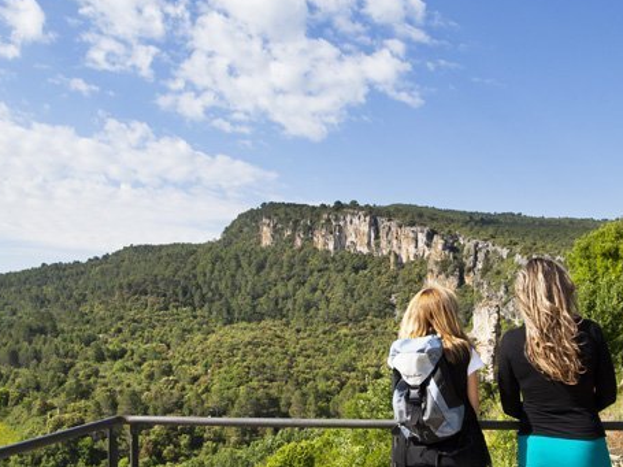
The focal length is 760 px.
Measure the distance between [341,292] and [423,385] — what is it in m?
68.0

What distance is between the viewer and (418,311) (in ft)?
9.89

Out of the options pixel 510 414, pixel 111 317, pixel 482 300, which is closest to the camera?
pixel 510 414

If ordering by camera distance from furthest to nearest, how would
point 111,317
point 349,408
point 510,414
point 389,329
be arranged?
point 111,317, point 389,329, point 349,408, point 510,414

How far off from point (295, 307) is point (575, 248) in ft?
162

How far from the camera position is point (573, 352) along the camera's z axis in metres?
2.72

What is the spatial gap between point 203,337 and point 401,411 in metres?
65.3

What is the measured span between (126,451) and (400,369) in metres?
1.56

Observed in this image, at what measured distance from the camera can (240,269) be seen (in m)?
78.7

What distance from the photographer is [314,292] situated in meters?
72.9

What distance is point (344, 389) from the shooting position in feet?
147

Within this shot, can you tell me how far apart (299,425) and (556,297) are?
136 cm

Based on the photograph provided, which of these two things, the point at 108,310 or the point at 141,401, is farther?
the point at 108,310

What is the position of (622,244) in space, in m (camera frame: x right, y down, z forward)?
(8.67, 0.36, 20.62)

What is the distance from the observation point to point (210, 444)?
41.4 m

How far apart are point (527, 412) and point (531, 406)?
1.5 inches

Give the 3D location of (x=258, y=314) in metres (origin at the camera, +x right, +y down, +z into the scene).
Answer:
(-4.97, 8.03, 72.69)

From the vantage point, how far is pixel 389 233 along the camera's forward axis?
74802mm

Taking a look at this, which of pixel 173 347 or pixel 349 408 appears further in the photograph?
pixel 173 347

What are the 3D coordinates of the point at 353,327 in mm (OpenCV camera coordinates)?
(3759, 8332, 64425)

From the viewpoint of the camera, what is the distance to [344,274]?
73446mm

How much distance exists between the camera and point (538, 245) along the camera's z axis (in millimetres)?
53352

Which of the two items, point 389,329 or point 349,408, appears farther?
point 389,329
